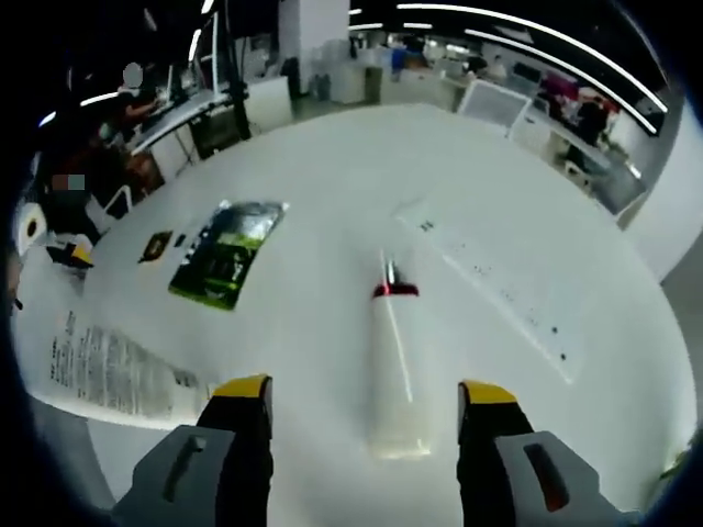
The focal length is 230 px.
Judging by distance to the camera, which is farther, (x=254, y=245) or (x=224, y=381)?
(x=254, y=245)

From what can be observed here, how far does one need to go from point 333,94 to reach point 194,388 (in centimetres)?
393.1

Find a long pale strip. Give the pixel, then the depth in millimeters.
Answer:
(494,291), 225 millimeters

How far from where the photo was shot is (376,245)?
25.5cm

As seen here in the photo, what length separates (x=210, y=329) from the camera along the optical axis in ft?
0.62

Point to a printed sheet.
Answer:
(104, 368)

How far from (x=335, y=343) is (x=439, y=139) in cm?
49.5

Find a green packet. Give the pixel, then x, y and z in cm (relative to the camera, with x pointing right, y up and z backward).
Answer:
(225, 255), at (-16.3, 2.4, -23.9)

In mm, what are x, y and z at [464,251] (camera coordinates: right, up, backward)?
(116, 27, -255)

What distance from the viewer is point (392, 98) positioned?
2.09 meters

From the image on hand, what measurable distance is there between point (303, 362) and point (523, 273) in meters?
0.26

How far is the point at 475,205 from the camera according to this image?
31.0 cm

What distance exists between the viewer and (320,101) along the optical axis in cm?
300.0

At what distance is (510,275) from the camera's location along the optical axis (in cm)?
23.9

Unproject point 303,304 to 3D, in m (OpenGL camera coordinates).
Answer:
(-0.057, -0.027, -0.211)

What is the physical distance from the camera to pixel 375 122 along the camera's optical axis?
1.653 ft

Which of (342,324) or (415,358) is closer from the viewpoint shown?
(415,358)

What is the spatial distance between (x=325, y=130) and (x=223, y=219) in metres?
0.34

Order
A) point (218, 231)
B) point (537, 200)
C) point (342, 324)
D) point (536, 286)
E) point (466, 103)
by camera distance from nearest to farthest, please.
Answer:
point (342, 324)
point (536, 286)
point (218, 231)
point (537, 200)
point (466, 103)

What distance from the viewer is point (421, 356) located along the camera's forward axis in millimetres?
154
